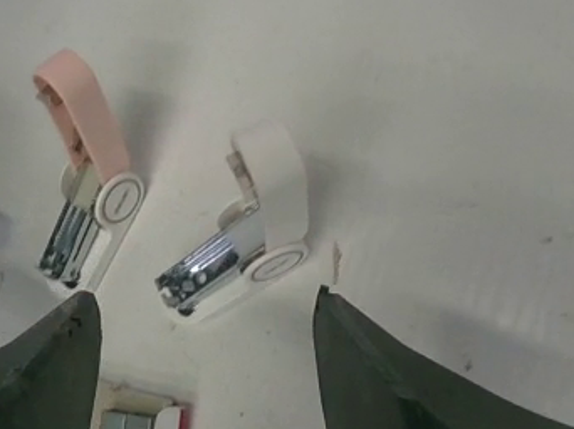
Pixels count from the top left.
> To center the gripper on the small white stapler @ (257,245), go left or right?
Right, I think.
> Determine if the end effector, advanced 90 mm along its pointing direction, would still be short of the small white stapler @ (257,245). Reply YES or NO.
NO
